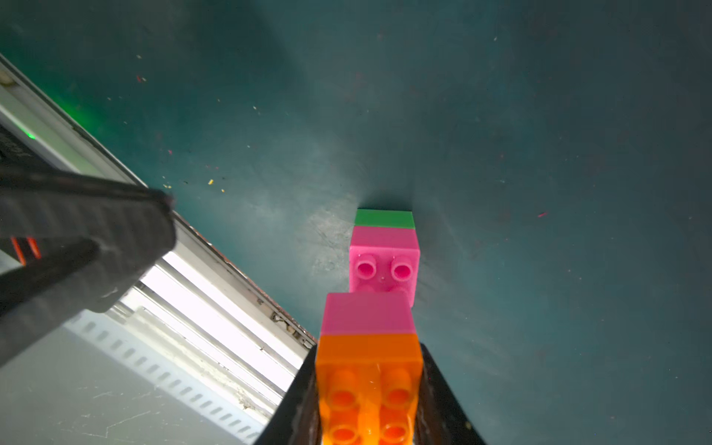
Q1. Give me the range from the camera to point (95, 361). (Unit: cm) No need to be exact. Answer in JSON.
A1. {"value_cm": 21}

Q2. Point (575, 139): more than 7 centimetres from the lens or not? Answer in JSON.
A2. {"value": true}

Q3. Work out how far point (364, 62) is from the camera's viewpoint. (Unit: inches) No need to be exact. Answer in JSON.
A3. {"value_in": 5}

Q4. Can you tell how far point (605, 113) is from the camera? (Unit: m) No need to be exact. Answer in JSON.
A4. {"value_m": 0.12}

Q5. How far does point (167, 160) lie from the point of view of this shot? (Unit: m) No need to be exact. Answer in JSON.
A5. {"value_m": 0.14}

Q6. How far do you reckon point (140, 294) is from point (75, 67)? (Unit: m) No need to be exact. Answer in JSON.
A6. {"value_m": 0.14}

